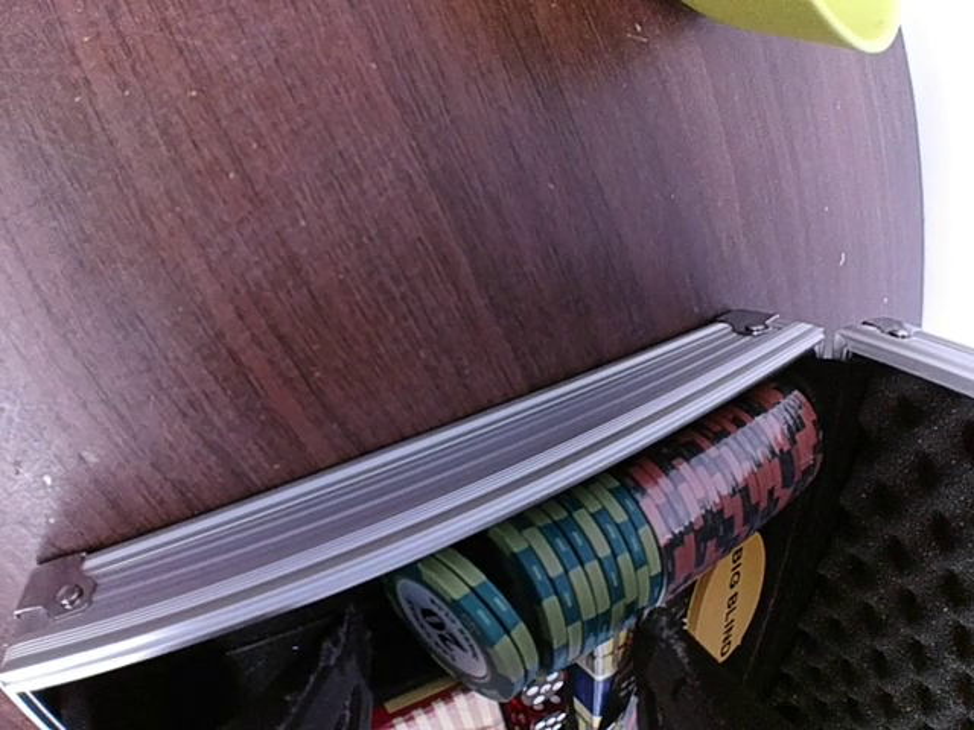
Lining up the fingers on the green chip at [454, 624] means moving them 0.4 inches to the left and 0.4 inches up.
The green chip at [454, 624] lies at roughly 3.4 inches from the camera.
